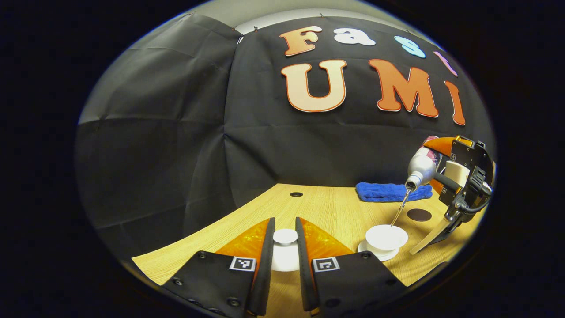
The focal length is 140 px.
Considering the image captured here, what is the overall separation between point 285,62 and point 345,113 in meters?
0.440

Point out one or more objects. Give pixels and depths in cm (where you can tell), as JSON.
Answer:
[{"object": "dark round coaster", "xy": [419, 215]}, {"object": "blue cloth", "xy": [388, 191], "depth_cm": 44.6}, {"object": "tabletop", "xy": [326, 207], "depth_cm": 45.3}, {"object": "teacup lid", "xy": [284, 238], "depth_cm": 9.9}]

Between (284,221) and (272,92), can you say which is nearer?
(284,221)

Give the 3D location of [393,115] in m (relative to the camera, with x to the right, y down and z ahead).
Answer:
(0.489, -0.230, 0.459)

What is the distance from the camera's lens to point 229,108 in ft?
2.208

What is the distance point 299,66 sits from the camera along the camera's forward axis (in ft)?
1.821

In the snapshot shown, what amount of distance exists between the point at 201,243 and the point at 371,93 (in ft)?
2.724

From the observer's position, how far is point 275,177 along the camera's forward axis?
0.752m

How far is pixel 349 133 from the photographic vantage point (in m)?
0.574

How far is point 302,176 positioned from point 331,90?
50.6 cm

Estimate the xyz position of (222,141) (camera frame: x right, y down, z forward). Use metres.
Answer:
(-0.314, -0.115, 0.669)

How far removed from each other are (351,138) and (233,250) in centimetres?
63.3

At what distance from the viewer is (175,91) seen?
1.136ft

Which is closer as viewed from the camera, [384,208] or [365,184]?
[384,208]

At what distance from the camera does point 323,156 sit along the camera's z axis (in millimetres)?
649

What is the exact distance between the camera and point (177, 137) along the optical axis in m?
0.408

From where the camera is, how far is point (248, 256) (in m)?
0.073

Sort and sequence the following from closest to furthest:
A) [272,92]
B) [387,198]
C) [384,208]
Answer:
[384,208]
[387,198]
[272,92]
